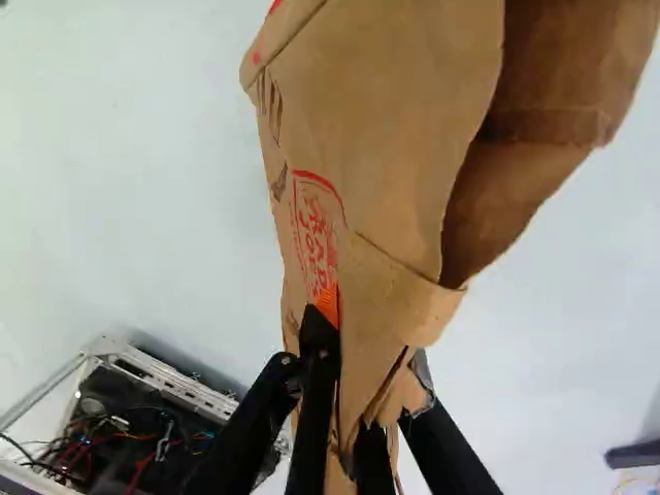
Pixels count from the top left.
Query: Calculate the distance from pixel (535, 339) to pixel (173, 351). Use centimeters. A rough figure will do.
Result: Going straight from pixel (535, 339) to pixel (173, 351) covers 89 cm.
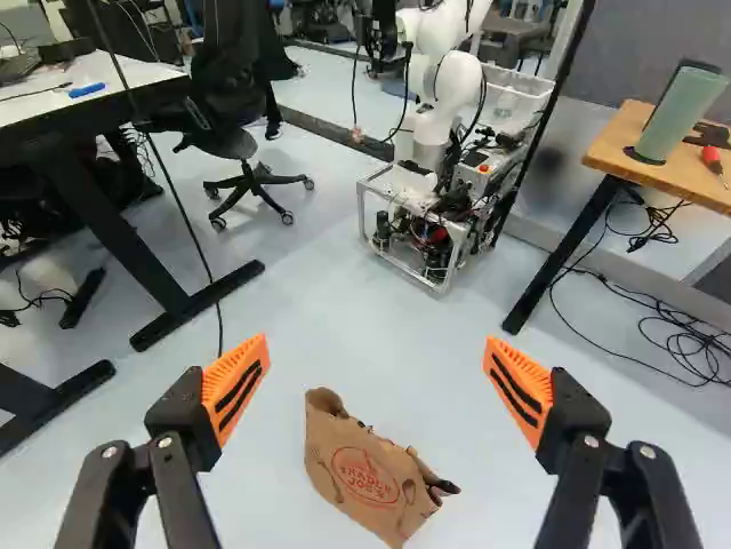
Query: Calculate the distance from pixel (387, 88) to the brown paper bag located at (332, 440). Use centimeters. A rough figure will do.
Result: Going straight from pixel (387, 88) to the brown paper bag located at (332, 440) covers 381 cm.
